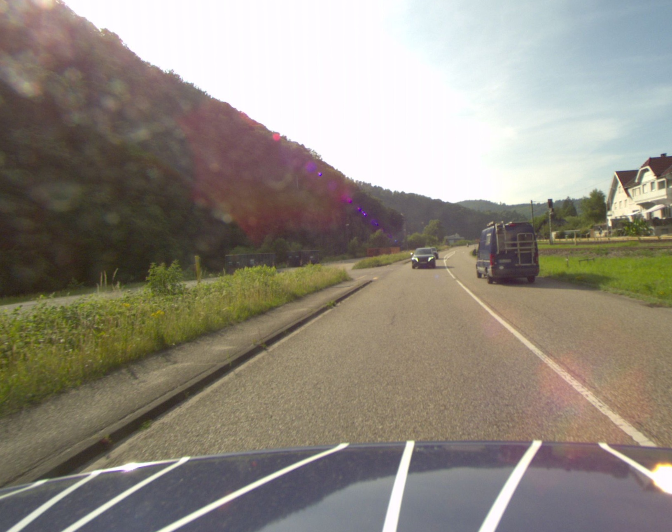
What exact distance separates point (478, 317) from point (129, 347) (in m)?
6.75

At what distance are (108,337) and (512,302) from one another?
30.6ft

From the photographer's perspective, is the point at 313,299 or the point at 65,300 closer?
the point at 313,299

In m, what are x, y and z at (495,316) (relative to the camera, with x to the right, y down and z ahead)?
(3.89, 1.23, 8.45)

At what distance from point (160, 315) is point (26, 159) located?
103 m

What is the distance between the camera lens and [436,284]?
16.8 metres

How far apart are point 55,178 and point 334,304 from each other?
333 feet

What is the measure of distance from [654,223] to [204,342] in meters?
58.7

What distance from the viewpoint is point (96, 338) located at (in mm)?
6744

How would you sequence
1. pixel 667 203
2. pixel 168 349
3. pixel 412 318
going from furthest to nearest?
1. pixel 667 203
2. pixel 412 318
3. pixel 168 349

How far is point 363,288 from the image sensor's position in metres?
16.5

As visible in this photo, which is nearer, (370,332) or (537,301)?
(370,332)

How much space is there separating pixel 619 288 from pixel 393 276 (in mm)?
13262

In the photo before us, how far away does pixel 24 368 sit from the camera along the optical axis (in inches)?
197

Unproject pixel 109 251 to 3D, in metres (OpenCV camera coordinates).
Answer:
(-45.38, -3.26, 89.98)

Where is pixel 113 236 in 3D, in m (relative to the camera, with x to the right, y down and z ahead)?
(-45.31, -6.41, 90.81)

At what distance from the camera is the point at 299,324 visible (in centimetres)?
871

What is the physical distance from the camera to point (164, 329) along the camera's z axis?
24.0 feet

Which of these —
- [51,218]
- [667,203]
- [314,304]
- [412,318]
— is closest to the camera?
[412,318]

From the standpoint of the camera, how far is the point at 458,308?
9.92 metres

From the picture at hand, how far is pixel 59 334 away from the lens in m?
6.70

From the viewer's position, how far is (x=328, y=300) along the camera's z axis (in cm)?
1258

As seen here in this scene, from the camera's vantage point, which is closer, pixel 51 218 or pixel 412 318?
pixel 412 318
